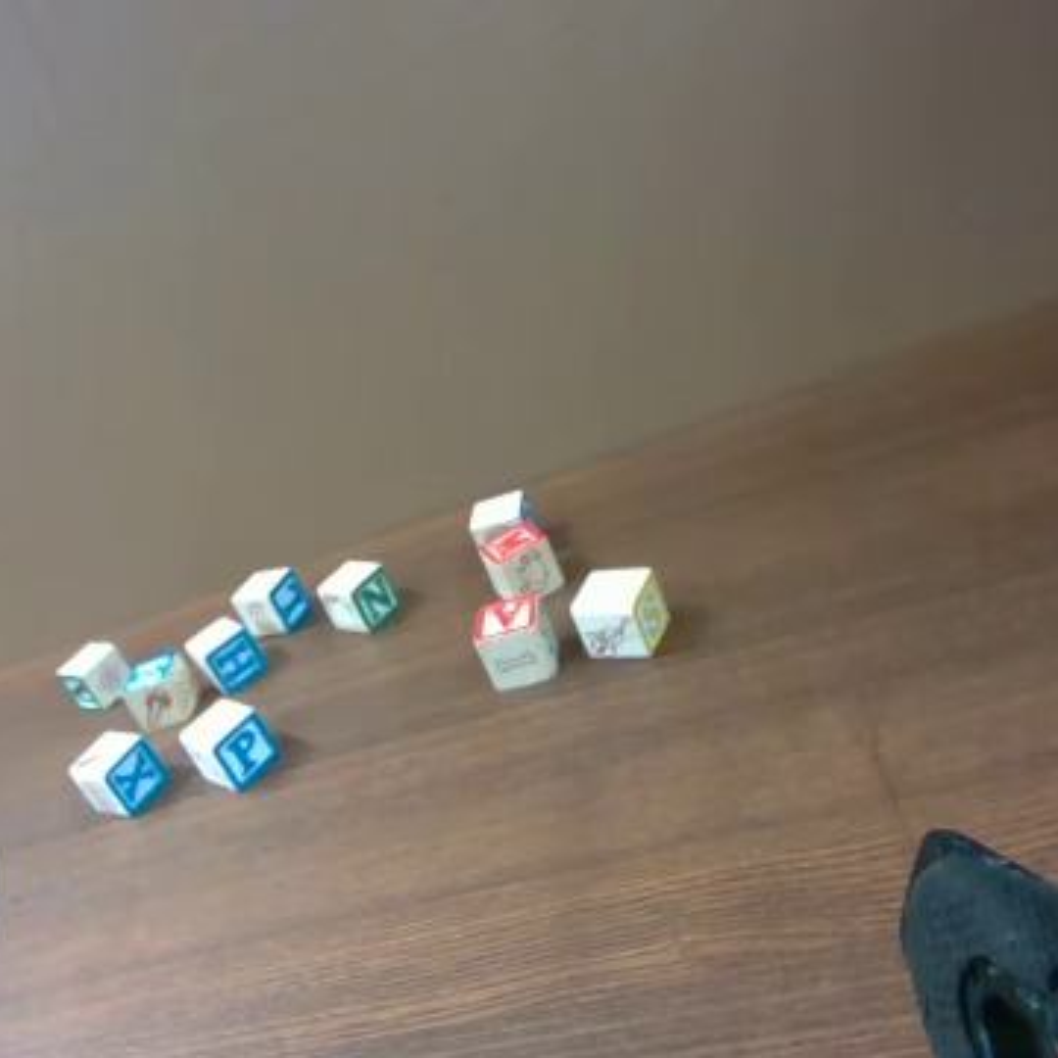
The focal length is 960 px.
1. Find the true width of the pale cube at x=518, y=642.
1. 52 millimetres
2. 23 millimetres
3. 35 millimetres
3
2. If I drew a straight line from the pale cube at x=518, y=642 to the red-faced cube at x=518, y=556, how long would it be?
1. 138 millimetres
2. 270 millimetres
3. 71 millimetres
3
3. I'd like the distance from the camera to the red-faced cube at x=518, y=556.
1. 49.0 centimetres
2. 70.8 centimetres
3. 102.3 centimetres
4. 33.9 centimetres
1
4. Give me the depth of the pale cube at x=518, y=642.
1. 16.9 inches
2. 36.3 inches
1
